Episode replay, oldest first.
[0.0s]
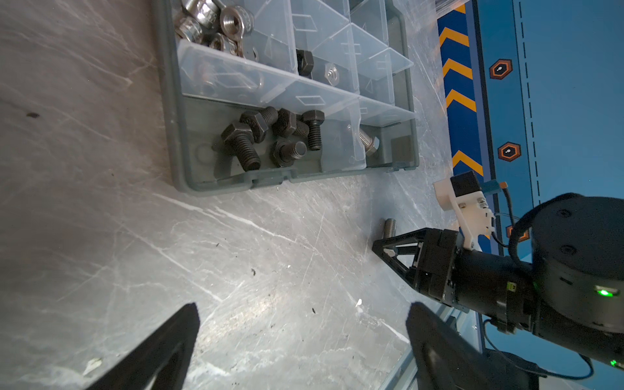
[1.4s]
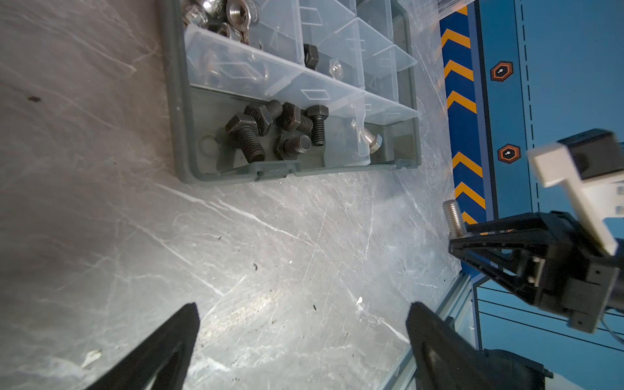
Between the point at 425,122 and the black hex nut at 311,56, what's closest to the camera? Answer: black hex nut at 311,56
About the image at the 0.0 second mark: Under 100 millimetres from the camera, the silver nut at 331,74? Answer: No
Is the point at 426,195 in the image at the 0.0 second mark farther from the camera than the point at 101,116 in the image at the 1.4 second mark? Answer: Yes
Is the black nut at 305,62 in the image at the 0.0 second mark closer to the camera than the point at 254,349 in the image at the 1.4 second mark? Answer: No
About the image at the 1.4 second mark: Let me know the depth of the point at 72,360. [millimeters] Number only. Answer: 111
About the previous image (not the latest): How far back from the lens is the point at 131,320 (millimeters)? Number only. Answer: 130
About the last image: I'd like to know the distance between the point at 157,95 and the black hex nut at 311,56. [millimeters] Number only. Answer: 136
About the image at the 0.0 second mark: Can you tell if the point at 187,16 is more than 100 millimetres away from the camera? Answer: Yes
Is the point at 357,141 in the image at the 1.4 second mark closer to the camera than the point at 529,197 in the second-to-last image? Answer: Yes
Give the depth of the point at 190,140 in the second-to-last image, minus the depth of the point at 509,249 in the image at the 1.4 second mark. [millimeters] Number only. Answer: -62
